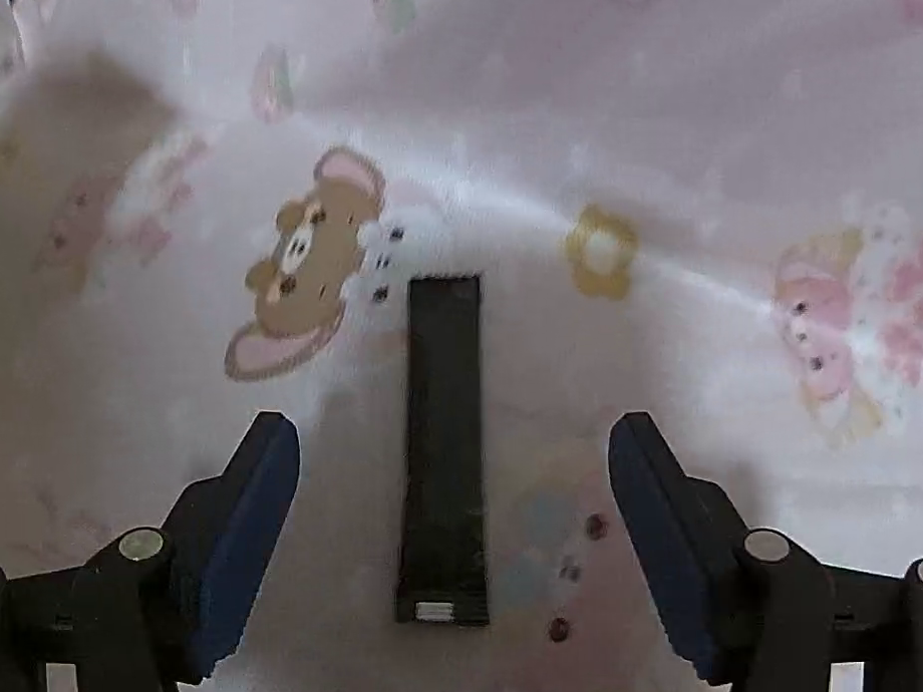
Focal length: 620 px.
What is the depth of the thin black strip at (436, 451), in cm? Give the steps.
Physical size ≈ 2.0 cm
Endpoints: (404, 451), (483, 451)
Size in the image = 483 - 404 = 79 px
Depth = focal length · physical size / size in the image = 620 · 2.0 / 79 = 15.7 cm
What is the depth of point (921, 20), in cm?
10.6
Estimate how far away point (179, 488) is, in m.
0.14
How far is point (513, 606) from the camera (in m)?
0.13
